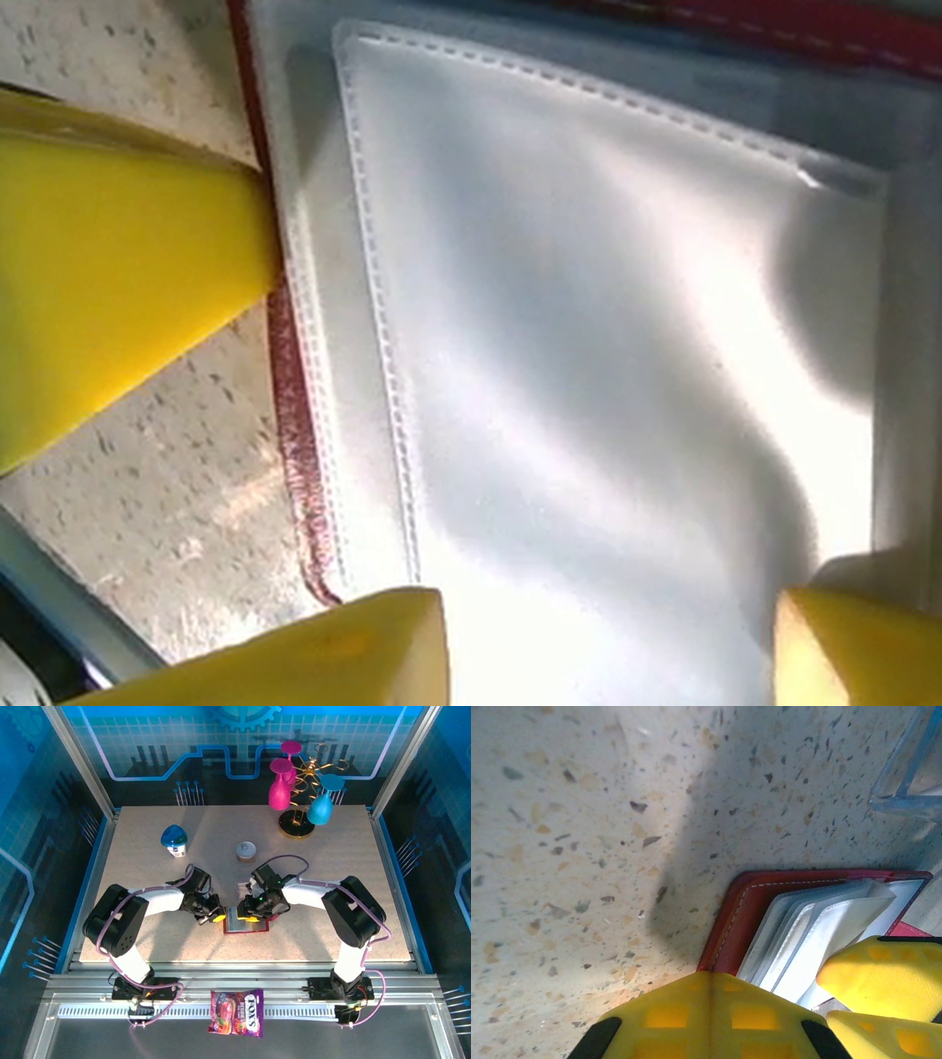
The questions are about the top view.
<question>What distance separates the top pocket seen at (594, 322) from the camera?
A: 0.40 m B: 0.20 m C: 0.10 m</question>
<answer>C</answer>
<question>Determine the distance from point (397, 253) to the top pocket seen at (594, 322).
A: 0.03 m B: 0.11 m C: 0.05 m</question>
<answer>A</answer>
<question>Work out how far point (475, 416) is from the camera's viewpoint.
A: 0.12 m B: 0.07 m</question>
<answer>A</answer>
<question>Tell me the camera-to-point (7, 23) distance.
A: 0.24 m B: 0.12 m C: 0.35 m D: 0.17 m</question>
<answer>D</answer>
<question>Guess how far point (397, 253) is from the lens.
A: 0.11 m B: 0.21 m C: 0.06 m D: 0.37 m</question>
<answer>A</answer>
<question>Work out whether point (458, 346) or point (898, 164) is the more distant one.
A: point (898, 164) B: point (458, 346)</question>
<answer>B</answer>
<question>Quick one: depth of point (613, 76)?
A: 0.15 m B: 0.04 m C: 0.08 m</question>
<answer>C</answer>
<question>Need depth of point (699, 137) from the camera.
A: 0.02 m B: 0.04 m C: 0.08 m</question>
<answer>C</answer>
